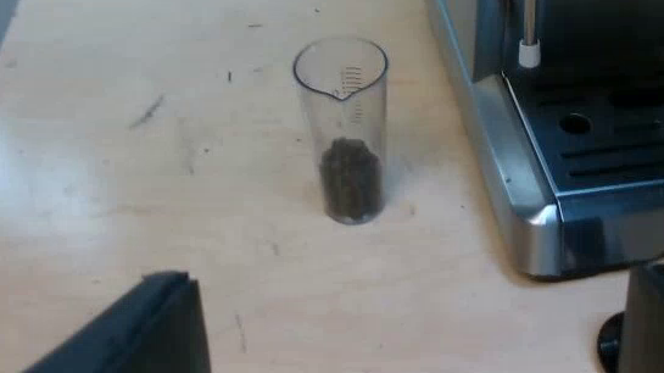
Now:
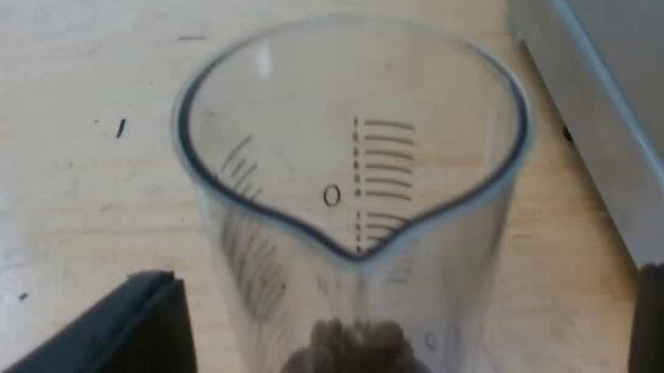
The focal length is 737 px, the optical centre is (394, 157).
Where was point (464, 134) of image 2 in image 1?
[375, 69]
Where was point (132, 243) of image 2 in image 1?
[248, 126]
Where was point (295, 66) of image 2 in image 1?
[322, 51]
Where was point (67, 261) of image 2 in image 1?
[222, 135]
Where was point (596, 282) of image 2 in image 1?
[453, 130]
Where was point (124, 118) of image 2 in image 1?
[230, 71]
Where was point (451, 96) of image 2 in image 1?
[370, 58]
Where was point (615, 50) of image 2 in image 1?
[454, 28]
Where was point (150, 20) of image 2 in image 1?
[229, 16]
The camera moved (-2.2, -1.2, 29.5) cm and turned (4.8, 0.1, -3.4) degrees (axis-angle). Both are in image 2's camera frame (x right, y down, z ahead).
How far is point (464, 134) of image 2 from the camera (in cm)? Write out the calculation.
Match in image 1: (375, 69)
Lens distortion: small
Corrected for the turn = (375, 69) rotated by (-4.8, -0.1, 3.4) degrees = (377, 130)
Shift in x = 377 − 464 = -87 px
Pixels from centre = 377 − 394 = -17 px
Depth = (focal length × move right − pixels from centre × move ahead) / shift = (737 × (-2.2) − (-17) × 29.5) / (-87) = (-1621.4 − (-501.5)) / (-87) = -1119.9 / (-87) = 12.9 cm
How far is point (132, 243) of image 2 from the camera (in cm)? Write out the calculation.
Match in image 1: (248, 126)
Lens distortion: small
Corrected for the turn = (248, 126) rotated by (-4.8, -0.1, 3.4) degrees = (247, 179)
Shift in x = 247 − 132 = 115 px
Pixels from centre = 247 − 394 = -147 px
Depth = (focal length × move right − pixels from centre × move ahead) / shift = (737 × (-2.2) − (-147) × 29.5) / 115 = (-1621.4 − (-4336.5)) / 115 = 2715.1 / 115 = 23.6 cm
